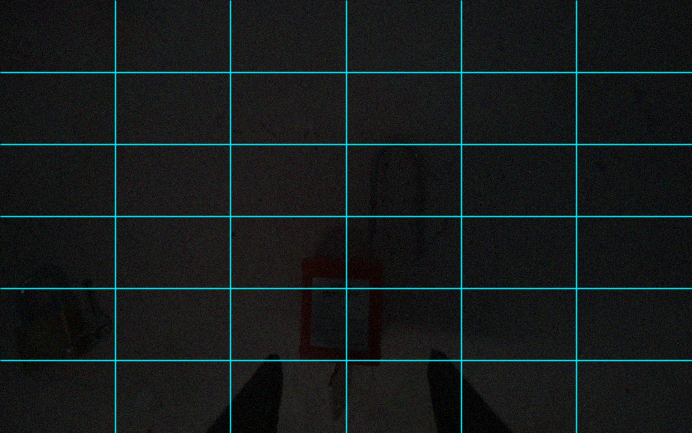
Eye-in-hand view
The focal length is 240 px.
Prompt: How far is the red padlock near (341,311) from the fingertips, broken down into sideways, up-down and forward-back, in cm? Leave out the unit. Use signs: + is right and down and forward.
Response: (-0.4, -0.3, 2.3)

